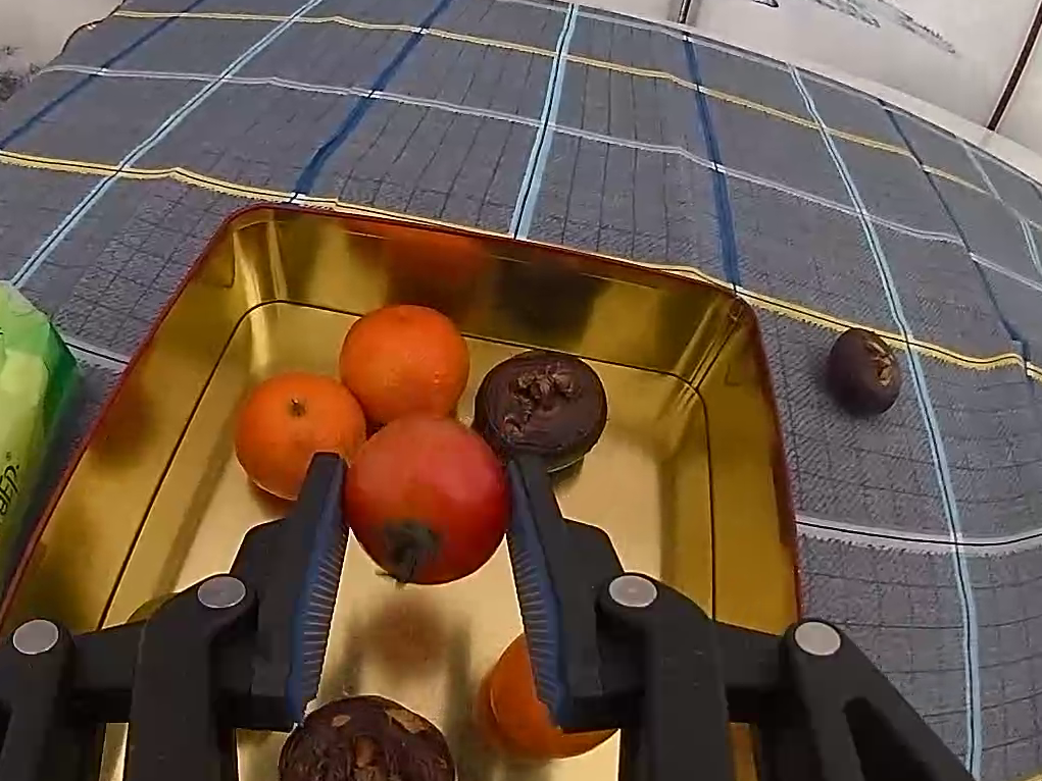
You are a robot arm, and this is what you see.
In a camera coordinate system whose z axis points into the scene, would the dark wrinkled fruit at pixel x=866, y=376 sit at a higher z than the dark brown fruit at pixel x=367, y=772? yes
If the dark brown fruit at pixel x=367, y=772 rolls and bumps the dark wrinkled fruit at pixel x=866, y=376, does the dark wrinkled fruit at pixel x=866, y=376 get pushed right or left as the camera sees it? right
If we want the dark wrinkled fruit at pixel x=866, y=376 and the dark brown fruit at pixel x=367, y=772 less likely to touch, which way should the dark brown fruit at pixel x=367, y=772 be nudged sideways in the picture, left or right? left
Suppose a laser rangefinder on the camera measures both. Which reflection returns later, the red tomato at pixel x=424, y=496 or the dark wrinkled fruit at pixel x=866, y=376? the dark wrinkled fruit
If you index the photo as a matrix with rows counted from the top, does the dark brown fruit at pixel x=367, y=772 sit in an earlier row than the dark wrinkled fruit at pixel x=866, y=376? no
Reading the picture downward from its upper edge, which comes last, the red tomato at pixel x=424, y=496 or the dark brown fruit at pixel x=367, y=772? the dark brown fruit
